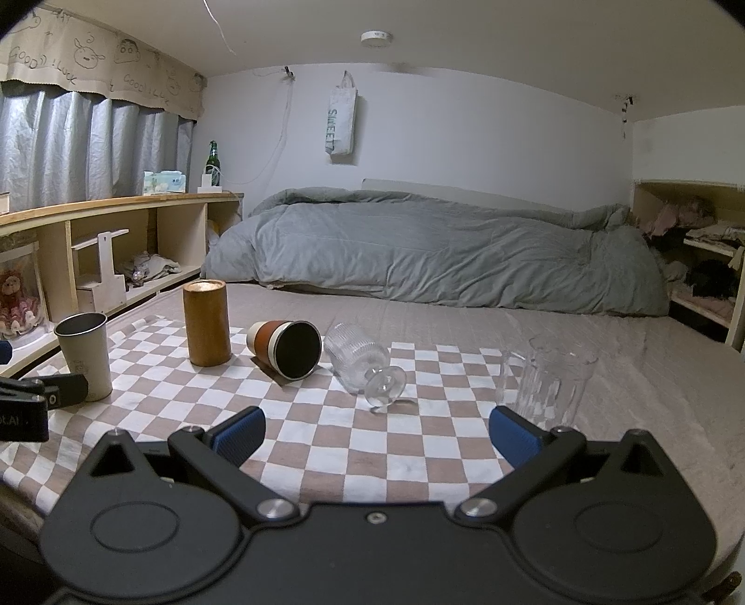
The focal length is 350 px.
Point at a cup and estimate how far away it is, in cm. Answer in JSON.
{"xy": [288, 347], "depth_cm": 47.4}
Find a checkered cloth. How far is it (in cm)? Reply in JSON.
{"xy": [327, 448], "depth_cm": 34.3}
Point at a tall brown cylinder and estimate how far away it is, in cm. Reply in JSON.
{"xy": [205, 297], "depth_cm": 44.8}
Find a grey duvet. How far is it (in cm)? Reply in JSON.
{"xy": [384, 244], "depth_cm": 118.0}
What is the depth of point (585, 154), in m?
1.315
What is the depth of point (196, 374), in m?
0.452
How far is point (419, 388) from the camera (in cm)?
47.4
